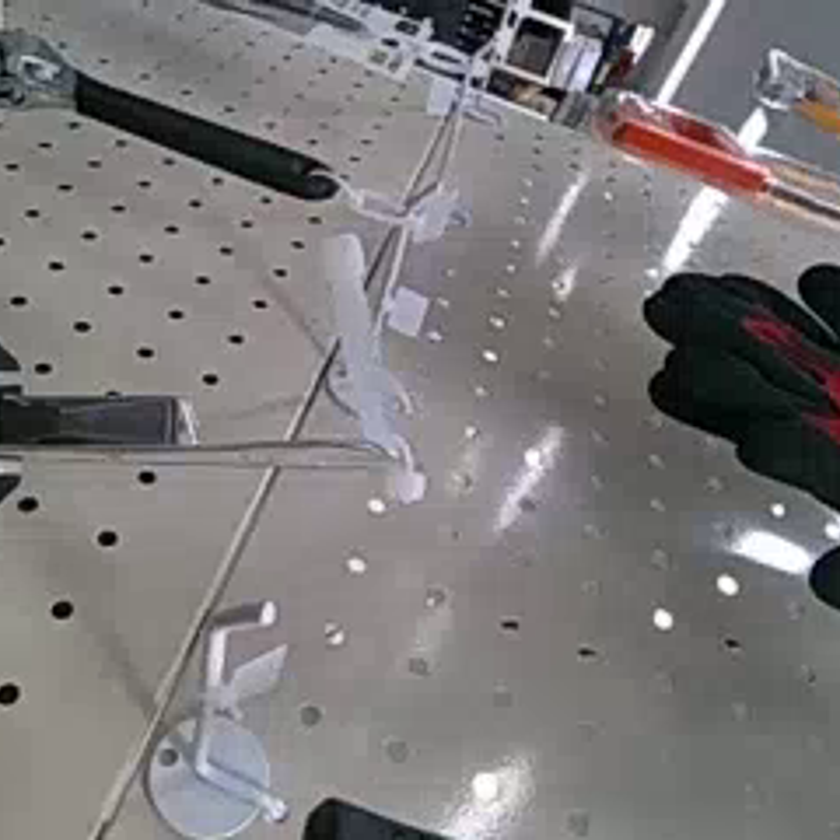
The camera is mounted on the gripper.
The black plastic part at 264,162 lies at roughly 10.3 inches from the camera.
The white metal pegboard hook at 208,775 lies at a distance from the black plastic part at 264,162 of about 7.7 inches.
